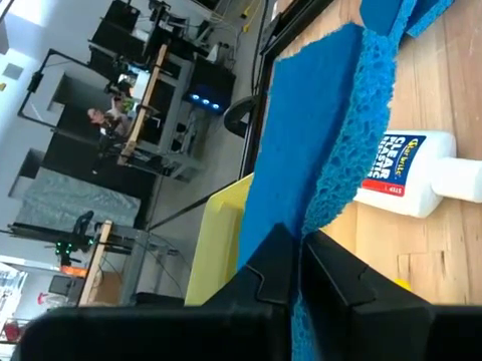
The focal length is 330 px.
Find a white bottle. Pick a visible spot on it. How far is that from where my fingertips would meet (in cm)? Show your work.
Where the fingertips would meet: pixel (298, 240), depth: about 11.0 cm
White bottle: pixel (419, 174), depth: about 22.7 cm
Forward = object depth - fingertip depth = 22.7 - 11.0 = 11.7 cm
Right of the fingertips: about 9.6 cm
Down from the fingertips: about -2.5 cm
Distance = sqrt(forward^2 + right^2 + down^2) = sqrt(11.7^2 + 9.6^2 + (-2.5)^2) = 15.3 cm
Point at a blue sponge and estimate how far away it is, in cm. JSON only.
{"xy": [419, 25], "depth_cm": 30.7}
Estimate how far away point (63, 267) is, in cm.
273.1
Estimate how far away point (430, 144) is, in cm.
23.1
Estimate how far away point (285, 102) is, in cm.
11.8
